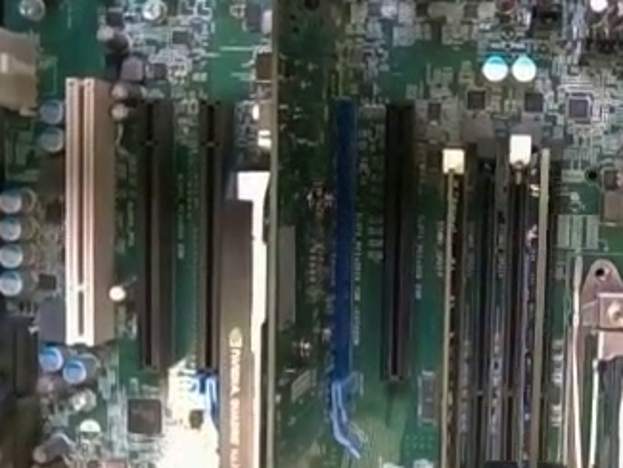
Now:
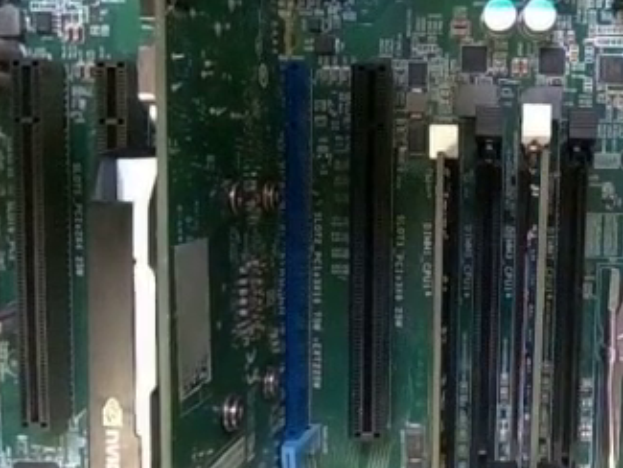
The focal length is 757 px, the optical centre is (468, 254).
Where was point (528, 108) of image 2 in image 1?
[514, 137]
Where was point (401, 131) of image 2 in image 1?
[421, 153]
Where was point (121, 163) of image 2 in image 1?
[241, 175]
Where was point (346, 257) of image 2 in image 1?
[379, 246]
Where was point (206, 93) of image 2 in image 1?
[296, 129]
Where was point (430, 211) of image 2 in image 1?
[443, 212]
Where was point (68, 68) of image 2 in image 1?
[175, 104]
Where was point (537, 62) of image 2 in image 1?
[523, 103]
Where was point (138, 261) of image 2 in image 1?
[256, 239]
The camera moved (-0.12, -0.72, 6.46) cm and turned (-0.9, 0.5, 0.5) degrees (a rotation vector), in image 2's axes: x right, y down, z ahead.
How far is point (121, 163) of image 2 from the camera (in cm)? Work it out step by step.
In image 1: (241, 175)
Lens distortion: small
Without the rotation = (241, 175) rotated by (0.9, -0.5, -0.5) degrees = (233, 165)
Disparity in x = 233 - 121 = 112 px
Pixels from centre = 233 - 468 = -235 px
Depth = (focal length * move right - pixels from centre * move ahead) / disparity = (757 * (-0.12) - (-235) * 6.46) / 112 = (-90.84 - (-1518.1)) / 112 = 1427.26 / 112 = 12.7 cm
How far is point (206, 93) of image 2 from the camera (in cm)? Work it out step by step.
In image 1: (296, 129)
Lens distortion: small
Without the rotation = (296, 129) rotated by (0.9, -0.5, -0.5) degrees = (287, 118)
Disparity in x = 287 - 206 = 81 px
Pixels from centre = 287 - 468 = -181 px
Depth = (focal length * move right - pixels from centre * move ahead) / disparity = (757 * (-0.12) - (-181) * 6.46) / 81 = (-90.84 - (-1169.26)) / 81 = 1078.42 / 81 = 13.3 cm
